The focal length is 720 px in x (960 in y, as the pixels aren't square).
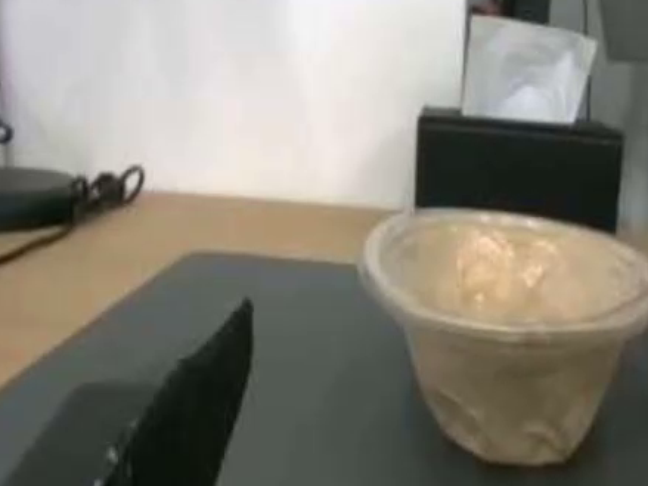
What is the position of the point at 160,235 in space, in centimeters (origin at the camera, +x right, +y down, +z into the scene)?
(-14.8, -0.3, 71.6)

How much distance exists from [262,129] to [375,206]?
0.147 m

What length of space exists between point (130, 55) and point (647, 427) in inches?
27.82

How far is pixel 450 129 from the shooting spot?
67.1 centimetres

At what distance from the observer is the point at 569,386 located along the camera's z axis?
0.965 ft

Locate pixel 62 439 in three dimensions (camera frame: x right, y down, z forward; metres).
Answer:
(-0.032, 0.019, 0.097)

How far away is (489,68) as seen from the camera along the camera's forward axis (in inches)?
27.56

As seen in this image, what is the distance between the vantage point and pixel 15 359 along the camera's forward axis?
0.452 meters

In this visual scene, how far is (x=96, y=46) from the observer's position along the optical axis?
0.909m

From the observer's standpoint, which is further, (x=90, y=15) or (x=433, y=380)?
(x=90, y=15)

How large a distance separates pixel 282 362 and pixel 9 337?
0.564ft

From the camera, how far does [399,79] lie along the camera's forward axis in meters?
0.836

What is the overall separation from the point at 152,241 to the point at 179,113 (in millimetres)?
232

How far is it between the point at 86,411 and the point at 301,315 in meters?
0.416

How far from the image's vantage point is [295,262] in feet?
2.088

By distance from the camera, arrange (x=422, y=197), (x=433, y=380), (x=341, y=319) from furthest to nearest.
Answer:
(x=422, y=197) → (x=341, y=319) → (x=433, y=380)

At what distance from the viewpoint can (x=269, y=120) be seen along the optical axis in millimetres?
874

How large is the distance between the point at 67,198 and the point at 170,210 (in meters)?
0.107

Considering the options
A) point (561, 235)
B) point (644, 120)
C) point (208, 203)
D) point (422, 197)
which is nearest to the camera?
point (561, 235)

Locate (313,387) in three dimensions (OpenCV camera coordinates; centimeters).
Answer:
(-0.5, 6.2, 41.4)

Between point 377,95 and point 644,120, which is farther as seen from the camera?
point 644,120

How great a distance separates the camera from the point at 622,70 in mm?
2719

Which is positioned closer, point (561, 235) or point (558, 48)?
point (561, 235)
